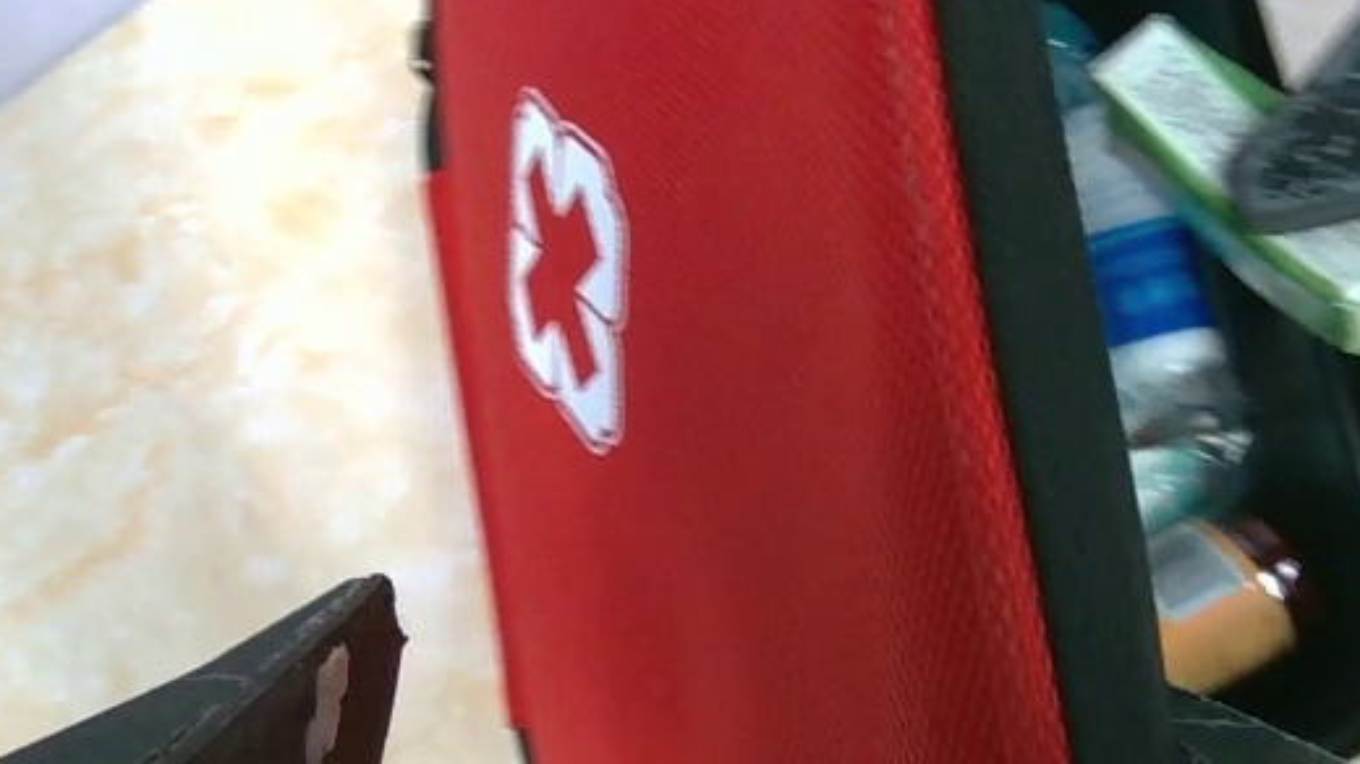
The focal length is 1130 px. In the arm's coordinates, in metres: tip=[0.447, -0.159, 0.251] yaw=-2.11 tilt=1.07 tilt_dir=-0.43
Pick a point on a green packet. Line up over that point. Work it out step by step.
Green packet: at (1345, 276)
Where the gripper would land: (808, 661)
Offset right in the picture ≈ 0.097 m
Offset up in the picture ≈ 0.052 m
Picture right, in the arm's axes = (cos(yaw), sin(yaw)) = (cos(-2.11), sin(-2.11)) = (-0.513, -0.858)
Picture up, in the arm's axes = (-sin(yaw), cos(yaw)) = (0.858, -0.513)
Move = offset right × picture right + offset up × picture up = 0.097 × (-0.513, -0.858) + 0.052 × (0.858, -0.513) = (-0.005, -0.110) m
Target = tip + move = (0.447, -0.159) + (-0.005, -0.110) = (0.442, -0.269) m
Length of the move = √((-0.005)² + (-0.110)²) = 0.110 m
Already lined up (within 0.02 m)? 0.110 ≥ 0.02, so no
